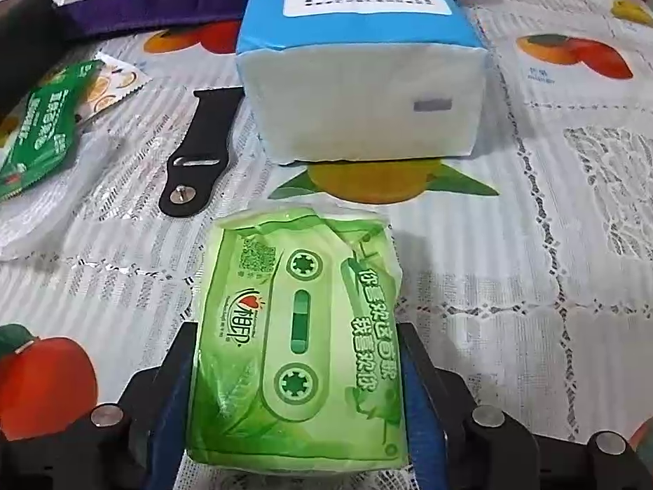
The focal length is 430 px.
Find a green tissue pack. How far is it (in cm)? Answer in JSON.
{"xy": [300, 342], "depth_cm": 9.9}
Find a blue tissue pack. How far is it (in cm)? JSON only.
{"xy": [359, 41], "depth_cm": 13.3}
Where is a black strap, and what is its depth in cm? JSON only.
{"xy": [197, 152], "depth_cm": 18.9}
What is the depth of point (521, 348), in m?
0.116
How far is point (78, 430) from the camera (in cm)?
6.7
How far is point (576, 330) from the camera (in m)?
0.116
